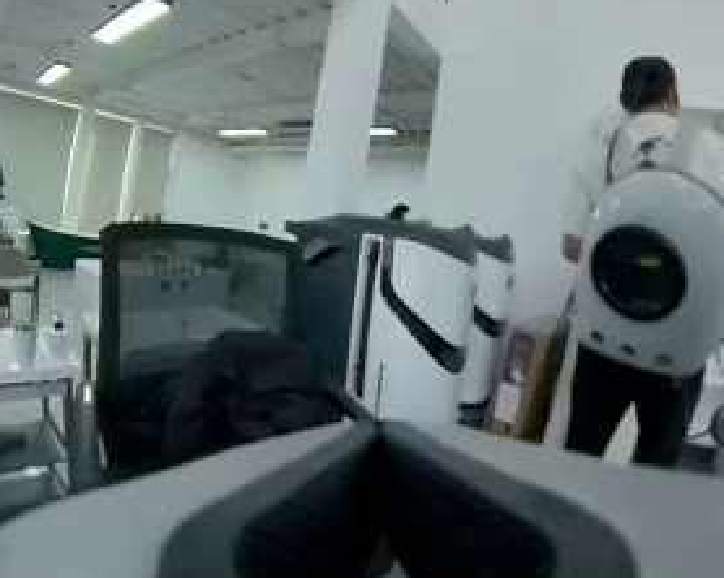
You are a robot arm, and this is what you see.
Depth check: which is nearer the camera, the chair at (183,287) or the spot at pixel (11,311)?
It's the chair at (183,287).

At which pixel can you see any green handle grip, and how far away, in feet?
This photo doesn't show any green handle grip.

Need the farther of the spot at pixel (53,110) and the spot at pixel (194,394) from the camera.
I think the spot at pixel (53,110).

